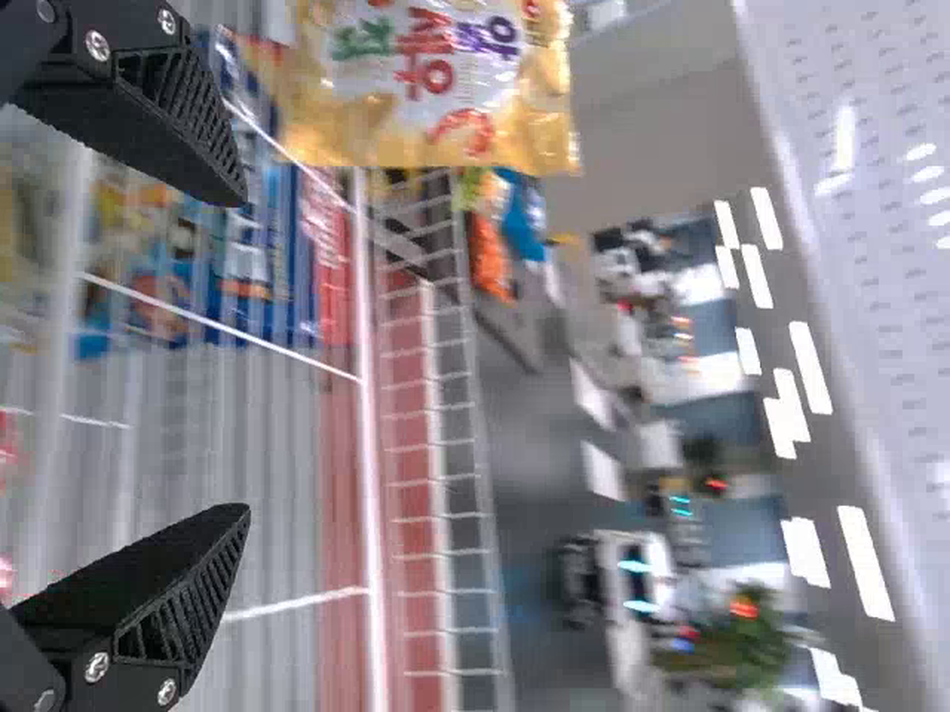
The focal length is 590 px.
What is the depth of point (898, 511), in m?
0.331
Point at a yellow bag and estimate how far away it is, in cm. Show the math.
Location: (388, 82)
Edge pixels: (267, 87), (569, 87)
Apparent span = 569 - 267 = 302 px
Real span ≈ 25.2 cm
Depth = focal length * real span / apparent span = 590 * 25.2 / 302 = 49.2 cm
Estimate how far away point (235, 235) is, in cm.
45.3
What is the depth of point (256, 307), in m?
0.455
